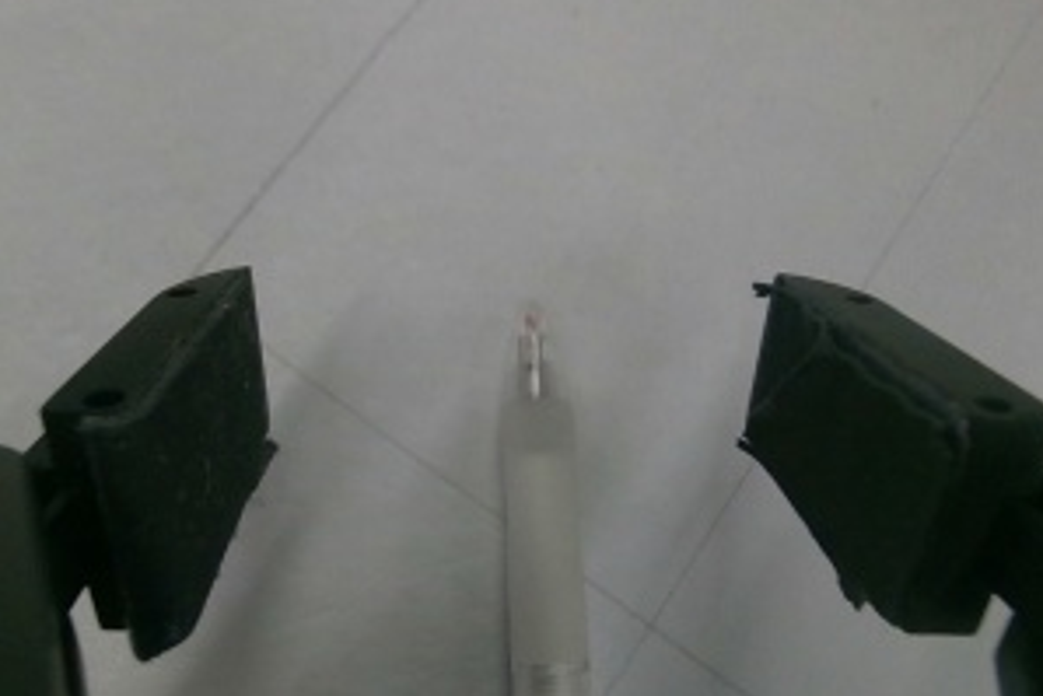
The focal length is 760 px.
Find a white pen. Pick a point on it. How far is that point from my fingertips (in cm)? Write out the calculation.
Where the fingertips would meet: pixel (492, 362), depth: about 10.8 cm
White pen: pixel (547, 680), depth: about 11.5 cm
Ahead = object depth - fingertip depth = 11.5 - 10.8 = 0.7 cm
Right of the fingertips: about 0.9 cm
Down from the fingertips: about 4.8 cm
Straight-line distance = sqrt(ahead^2 + right^2 + down^2) = sqrt(0.7^2 + 0.9^2 + 4.8^2) = 4.9 cm
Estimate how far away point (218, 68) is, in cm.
12.8
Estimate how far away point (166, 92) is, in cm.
12.7
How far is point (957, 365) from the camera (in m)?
0.081
